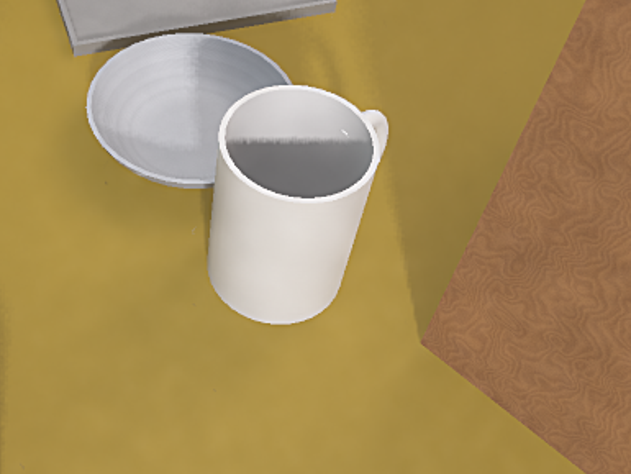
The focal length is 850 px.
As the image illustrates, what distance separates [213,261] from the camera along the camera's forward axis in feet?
1.573

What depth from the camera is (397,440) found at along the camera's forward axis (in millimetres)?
459

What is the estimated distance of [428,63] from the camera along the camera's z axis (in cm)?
64.3

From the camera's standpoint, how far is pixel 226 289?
1.575ft

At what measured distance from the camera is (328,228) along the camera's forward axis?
0.425 m

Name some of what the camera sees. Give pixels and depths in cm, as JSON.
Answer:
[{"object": "bowl", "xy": [174, 104], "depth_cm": 57.4}]

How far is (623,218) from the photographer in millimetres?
355

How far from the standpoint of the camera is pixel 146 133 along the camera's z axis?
0.554m
